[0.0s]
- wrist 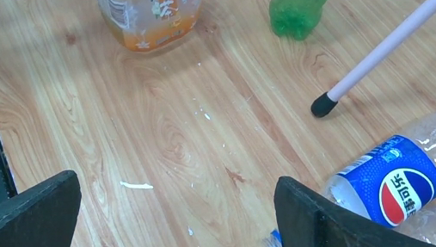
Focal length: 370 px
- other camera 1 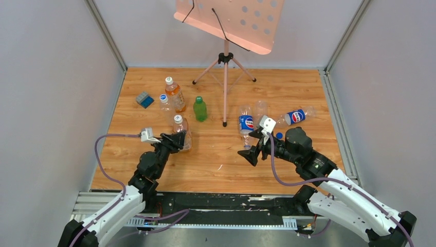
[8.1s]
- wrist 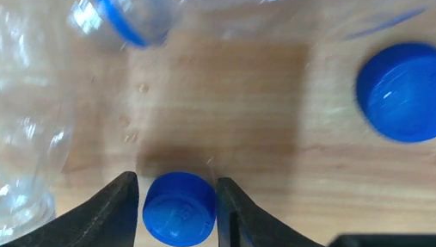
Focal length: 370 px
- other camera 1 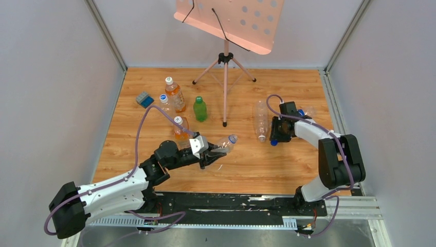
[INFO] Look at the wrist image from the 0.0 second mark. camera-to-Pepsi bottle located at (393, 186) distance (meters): 0.33
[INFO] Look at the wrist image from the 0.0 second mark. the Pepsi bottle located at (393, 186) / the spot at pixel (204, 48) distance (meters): 0.25
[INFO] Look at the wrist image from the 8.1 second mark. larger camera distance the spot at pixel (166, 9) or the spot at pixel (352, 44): spot at pixel (352, 44)
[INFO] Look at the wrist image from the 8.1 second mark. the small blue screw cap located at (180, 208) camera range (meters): 0.14
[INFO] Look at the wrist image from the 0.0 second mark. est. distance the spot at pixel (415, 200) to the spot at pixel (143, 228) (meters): 0.25
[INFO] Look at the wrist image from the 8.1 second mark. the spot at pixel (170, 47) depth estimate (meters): 0.13
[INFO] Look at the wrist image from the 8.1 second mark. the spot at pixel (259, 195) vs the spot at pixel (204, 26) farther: spot at pixel (259, 195)
